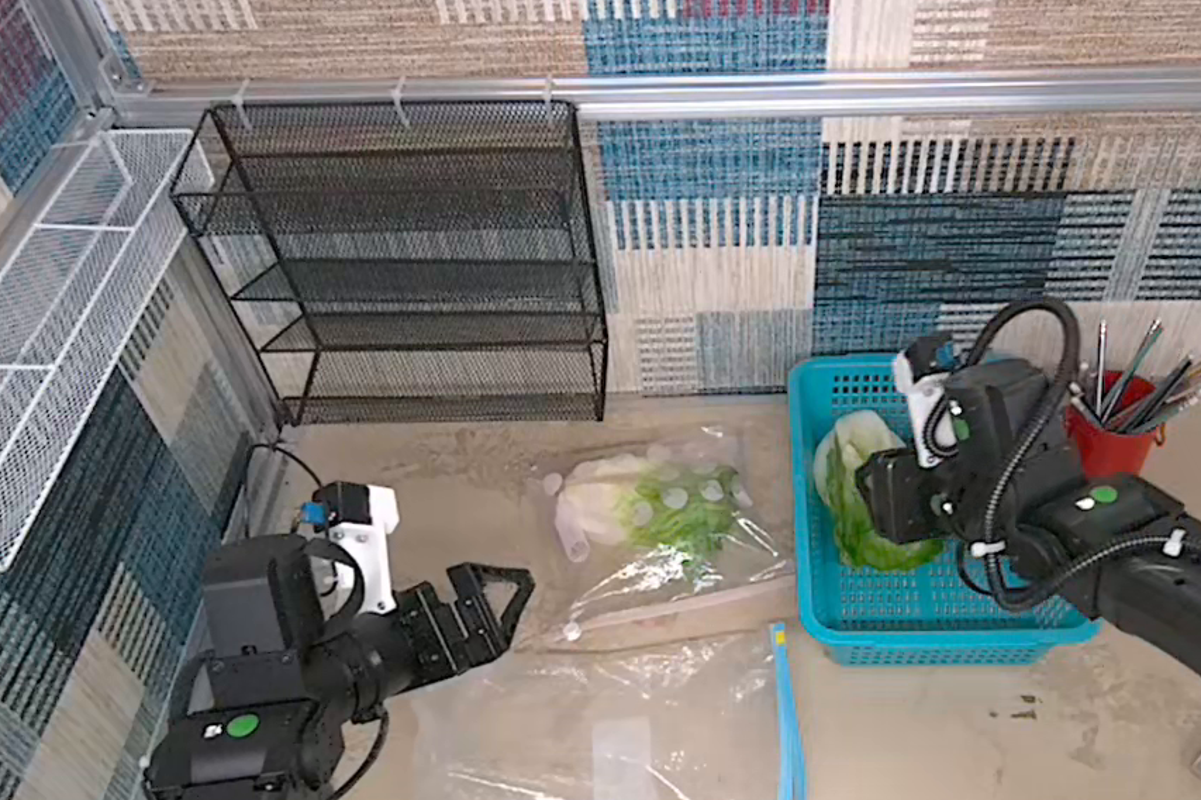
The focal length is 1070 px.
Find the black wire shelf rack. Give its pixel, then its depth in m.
(366, 252), 1.114 m
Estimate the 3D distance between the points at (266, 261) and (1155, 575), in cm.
92.6
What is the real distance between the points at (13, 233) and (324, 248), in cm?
32.1
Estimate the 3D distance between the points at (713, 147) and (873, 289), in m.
0.247
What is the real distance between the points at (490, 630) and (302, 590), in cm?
12.5
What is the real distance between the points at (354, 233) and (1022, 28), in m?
0.674
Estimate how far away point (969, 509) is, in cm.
71.7
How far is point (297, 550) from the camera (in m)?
0.615
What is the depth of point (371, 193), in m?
1.054
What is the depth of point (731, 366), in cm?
124.0
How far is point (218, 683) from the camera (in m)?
0.596
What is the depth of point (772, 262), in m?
1.132
